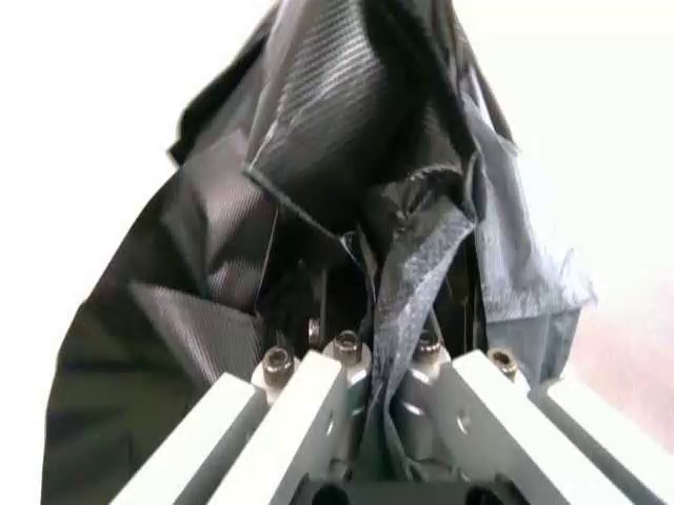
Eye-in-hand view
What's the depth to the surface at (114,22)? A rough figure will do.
Seen from the camera, the surface at (114,22) lies at a depth of 19 centimeters.
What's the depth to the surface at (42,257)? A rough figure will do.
Seen from the camera, the surface at (42,257) lies at a depth of 22 centimeters.
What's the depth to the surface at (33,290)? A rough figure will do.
Seen from the camera, the surface at (33,290) lies at a depth of 23 centimeters.
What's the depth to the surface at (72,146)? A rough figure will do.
Seen from the camera, the surface at (72,146) lies at a depth of 20 centimeters.
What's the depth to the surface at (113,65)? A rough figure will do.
Seen from the camera, the surface at (113,65) lies at a depth of 20 centimeters.
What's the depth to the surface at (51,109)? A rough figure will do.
Seen from the camera, the surface at (51,109) lies at a depth of 19 centimeters.
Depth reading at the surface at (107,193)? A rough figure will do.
In camera coordinates, the surface at (107,193) has a depth of 22 centimeters.
